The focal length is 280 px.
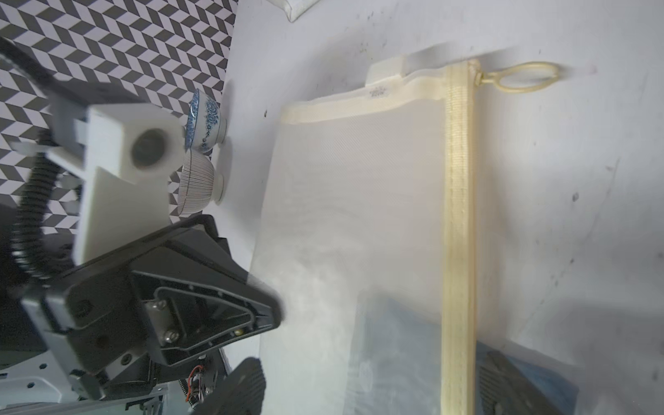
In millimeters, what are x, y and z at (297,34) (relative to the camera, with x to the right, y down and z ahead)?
(-40, -193, 339)

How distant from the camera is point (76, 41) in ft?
1.738

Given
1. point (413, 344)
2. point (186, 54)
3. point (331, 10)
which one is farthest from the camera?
point (186, 54)

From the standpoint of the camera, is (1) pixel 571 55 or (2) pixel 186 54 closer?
(1) pixel 571 55

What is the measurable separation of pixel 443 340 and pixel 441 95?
111 mm

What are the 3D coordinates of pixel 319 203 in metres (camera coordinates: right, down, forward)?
(-0.007, -0.002, 0.175)

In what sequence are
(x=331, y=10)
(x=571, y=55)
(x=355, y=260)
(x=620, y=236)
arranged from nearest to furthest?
(x=620, y=236) < (x=571, y=55) < (x=355, y=260) < (x=331, y=10)

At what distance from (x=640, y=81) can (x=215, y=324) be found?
22.1 centimetres

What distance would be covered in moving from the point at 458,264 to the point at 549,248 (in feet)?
0.113

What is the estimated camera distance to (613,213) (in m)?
0.087

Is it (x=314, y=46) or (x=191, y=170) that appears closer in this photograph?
(x=314, y=46)

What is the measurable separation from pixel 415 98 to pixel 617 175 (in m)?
0.093

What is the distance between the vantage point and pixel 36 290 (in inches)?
5.86

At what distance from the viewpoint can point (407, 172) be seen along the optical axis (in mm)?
146

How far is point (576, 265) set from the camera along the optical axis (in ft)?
0.305

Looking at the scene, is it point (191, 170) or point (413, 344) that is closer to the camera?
point (413, 344)

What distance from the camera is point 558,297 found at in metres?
0.096

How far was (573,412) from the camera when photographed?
0.282ft

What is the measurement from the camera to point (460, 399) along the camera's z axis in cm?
10.9

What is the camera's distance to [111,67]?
55.8 centimetres

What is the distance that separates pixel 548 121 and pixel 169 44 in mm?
701

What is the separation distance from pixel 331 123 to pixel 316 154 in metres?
0.024

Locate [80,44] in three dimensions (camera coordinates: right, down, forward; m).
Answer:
(-0.441, -0.269, 0.533)
